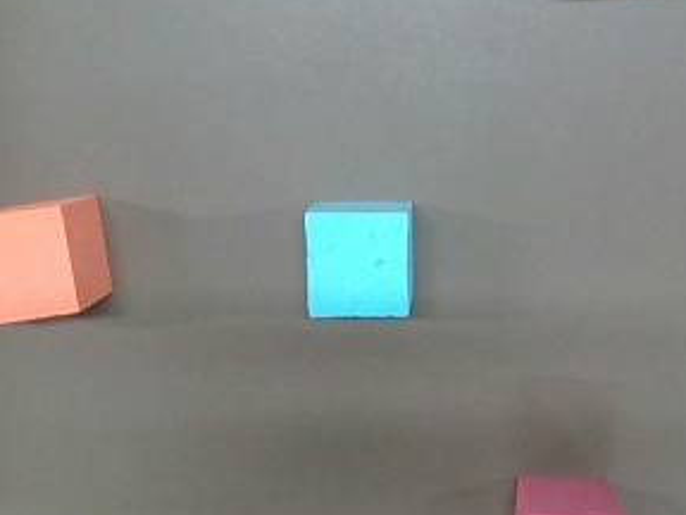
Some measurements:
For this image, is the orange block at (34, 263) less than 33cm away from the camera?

nope

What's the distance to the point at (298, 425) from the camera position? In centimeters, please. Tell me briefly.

It's about 60.7cm away.

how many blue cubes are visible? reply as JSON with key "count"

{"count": 1}

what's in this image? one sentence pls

A light blue cube sits near the middle of a plain grey surface, with an orange block partly cut off at the left and a dark pink one partly cut off at the bottom right.

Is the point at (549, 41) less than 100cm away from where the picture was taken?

yep

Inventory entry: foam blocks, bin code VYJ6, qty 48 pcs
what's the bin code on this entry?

VYJ6

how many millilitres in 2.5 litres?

2.5 litres is 2500 millilitres.

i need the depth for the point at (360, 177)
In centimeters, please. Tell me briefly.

Roughly 57.5cm.

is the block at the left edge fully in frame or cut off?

cut off by the frame

